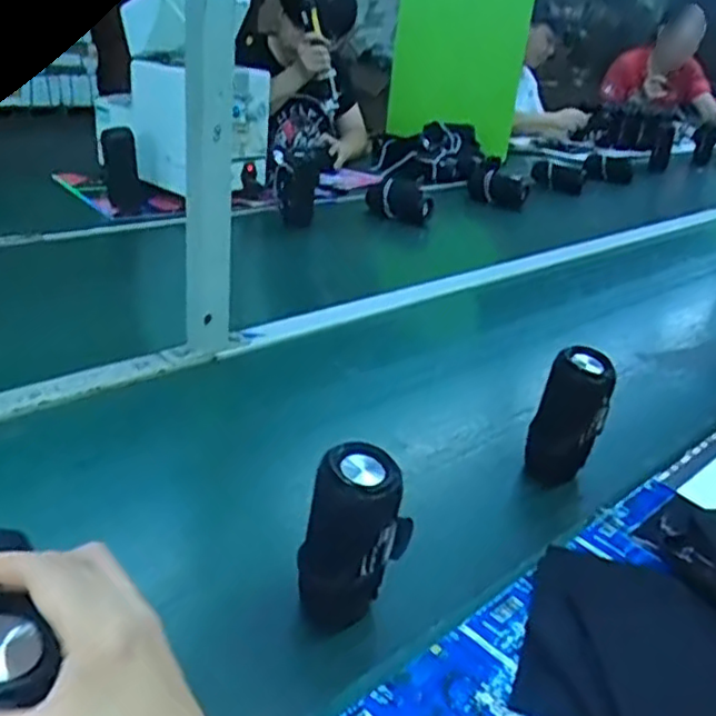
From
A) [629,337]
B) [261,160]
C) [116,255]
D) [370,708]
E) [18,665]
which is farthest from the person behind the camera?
[261,160]

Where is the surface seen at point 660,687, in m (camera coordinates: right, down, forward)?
(0.202, 0.220, 0.495)

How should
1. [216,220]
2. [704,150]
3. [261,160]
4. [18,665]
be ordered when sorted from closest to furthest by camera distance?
[18,665], [216,220], [261,160], [704,150]

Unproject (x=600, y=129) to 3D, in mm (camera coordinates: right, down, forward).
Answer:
(699, -657, 2131)

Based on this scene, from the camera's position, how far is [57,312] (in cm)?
131.4

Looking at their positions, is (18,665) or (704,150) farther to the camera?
(704,150)

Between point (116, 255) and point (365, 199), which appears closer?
point (116, 255)

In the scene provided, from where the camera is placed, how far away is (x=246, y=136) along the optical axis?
1.366m

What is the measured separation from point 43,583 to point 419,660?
320mm

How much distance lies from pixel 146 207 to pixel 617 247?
0.980m

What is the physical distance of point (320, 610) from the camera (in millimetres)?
571

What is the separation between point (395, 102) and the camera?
2.430 m

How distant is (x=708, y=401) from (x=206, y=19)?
777 mm

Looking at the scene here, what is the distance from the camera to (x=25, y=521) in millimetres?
688

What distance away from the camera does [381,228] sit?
60.88 inches

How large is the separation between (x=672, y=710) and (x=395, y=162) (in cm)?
149.9

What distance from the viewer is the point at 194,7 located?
74.9 centimetres

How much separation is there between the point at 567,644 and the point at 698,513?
0.271 meters

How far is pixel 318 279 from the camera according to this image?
1600mm

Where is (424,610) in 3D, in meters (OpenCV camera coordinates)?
(0.053, 0.203, 0.596)

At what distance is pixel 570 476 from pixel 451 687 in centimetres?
32.3

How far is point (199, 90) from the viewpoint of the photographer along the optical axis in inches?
30.93

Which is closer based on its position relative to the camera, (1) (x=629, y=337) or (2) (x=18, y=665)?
(2) (x=18, y=665)
